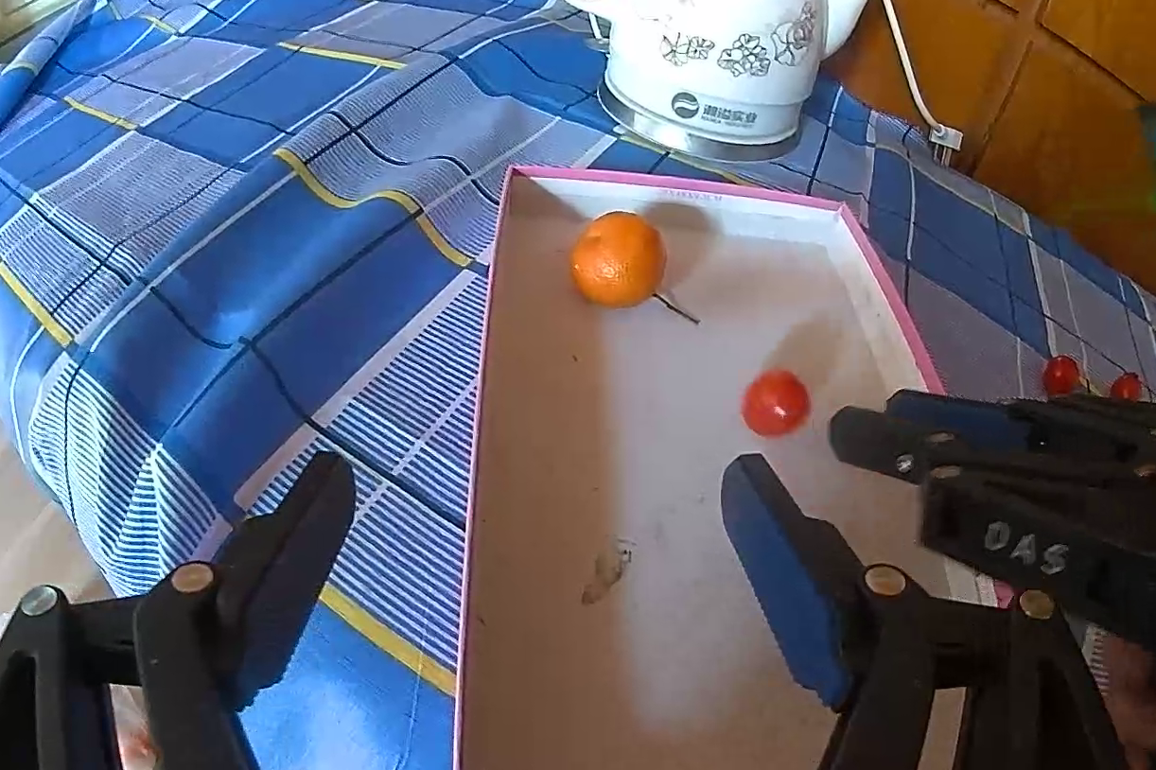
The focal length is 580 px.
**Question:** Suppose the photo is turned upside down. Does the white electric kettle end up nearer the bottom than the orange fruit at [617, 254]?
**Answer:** yes

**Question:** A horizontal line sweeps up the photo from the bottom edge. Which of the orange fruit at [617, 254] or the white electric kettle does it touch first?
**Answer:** the orange fruit

